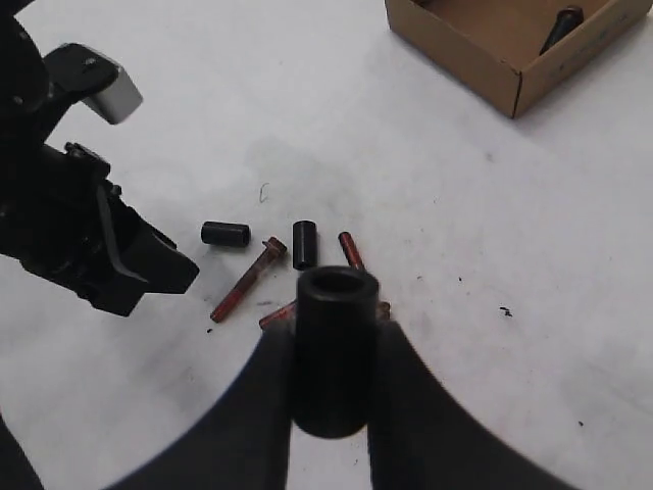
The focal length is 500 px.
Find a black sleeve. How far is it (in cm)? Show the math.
Pixel: (335, 341)
Endpoints: (331, 438), (339, 267)
Apparent size = sqrt((339 - 331)^2 + (438 - 267)^2) = 171 px
Actual size ≈ 3.7 cm
Distance = focal length * actual size / apparent size = 500 * 3.7 / 171 = 10.8 cm
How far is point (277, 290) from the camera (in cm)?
37.0
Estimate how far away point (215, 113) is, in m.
0.46
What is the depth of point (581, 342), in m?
0.32
